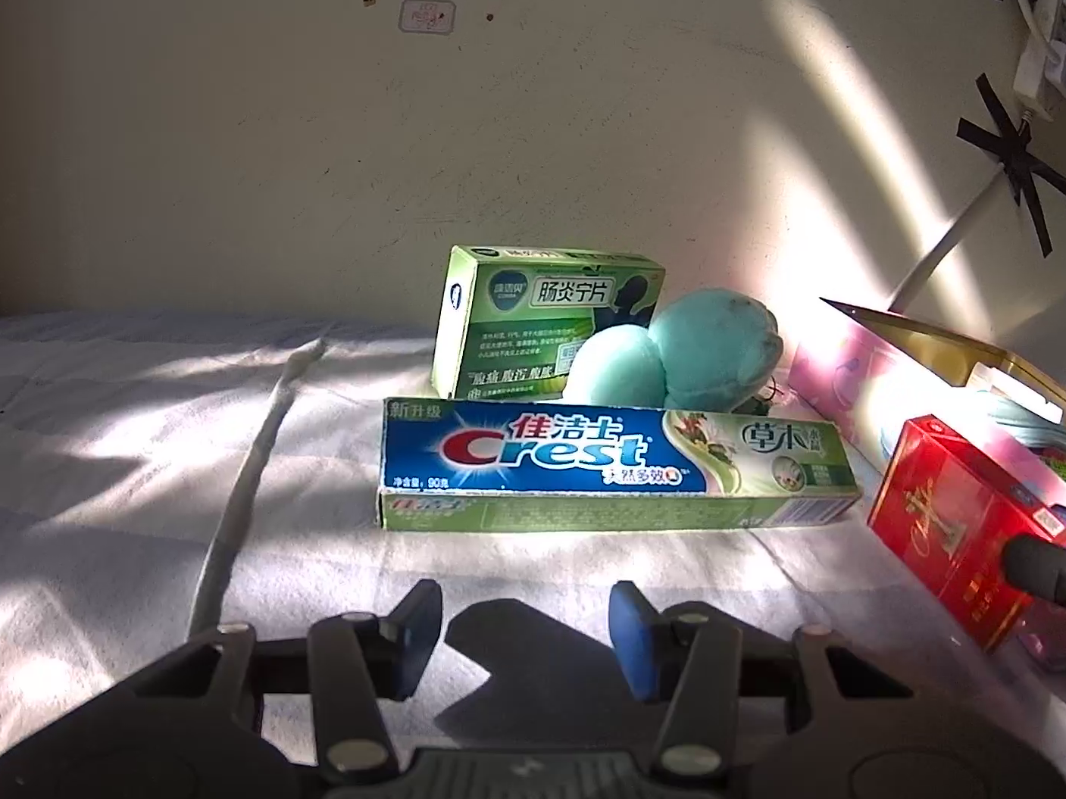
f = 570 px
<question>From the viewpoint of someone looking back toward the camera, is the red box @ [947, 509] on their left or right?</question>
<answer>left</answer>
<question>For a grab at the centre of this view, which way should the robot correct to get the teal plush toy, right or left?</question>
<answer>right</answer>
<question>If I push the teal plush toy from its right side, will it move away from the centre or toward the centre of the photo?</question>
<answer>toward the centre</answer>
